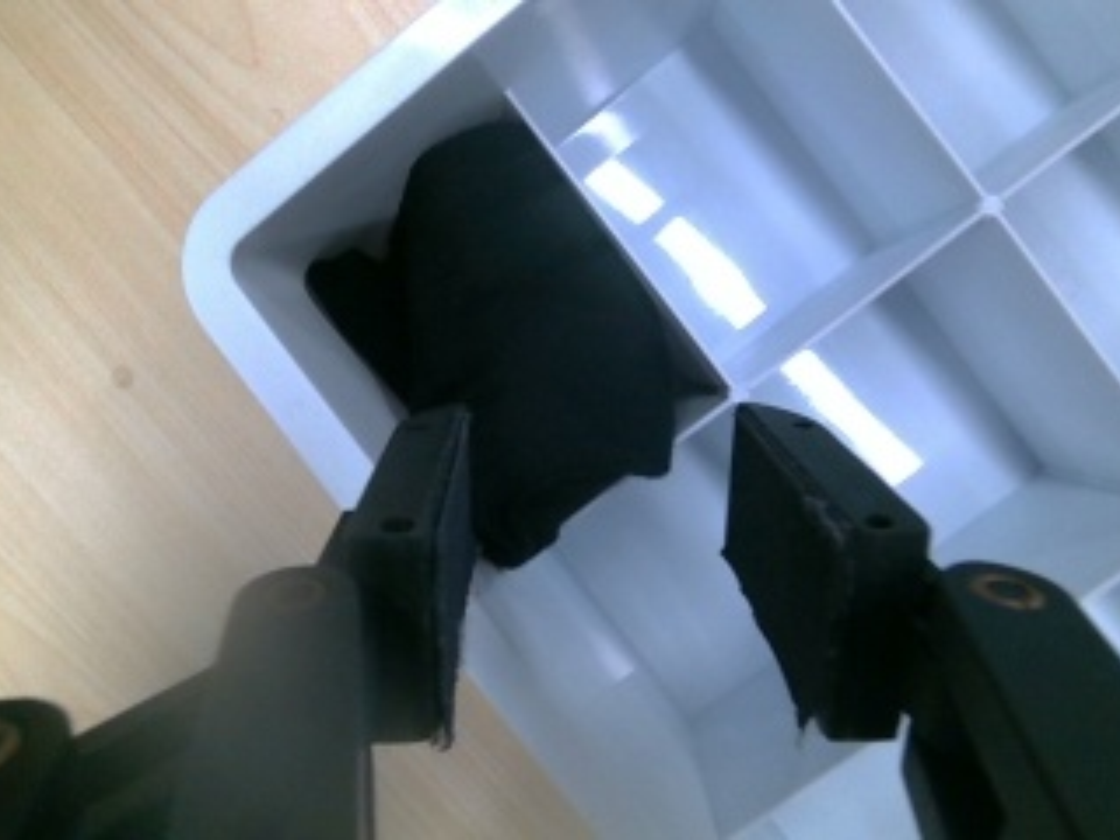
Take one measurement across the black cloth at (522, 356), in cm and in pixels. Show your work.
Actual size ≈ 7.1 cm
Edges: (409, 184), (607, 485)
Size in the image = √((607 - 409)² + (485 - 184)²) = 360 px
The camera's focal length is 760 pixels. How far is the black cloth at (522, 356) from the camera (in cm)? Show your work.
Distance = focal length · actual size / size in the image = 760 · 7.1 / 360 = 15.0 cm
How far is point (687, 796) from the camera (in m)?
0.16
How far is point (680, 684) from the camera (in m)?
0.21
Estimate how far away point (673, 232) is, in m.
0.20
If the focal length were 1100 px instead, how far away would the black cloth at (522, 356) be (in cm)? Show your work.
Distance = focal length · actual size / size in the image = 1100 · 7.1 / 360 = 21.7 cm
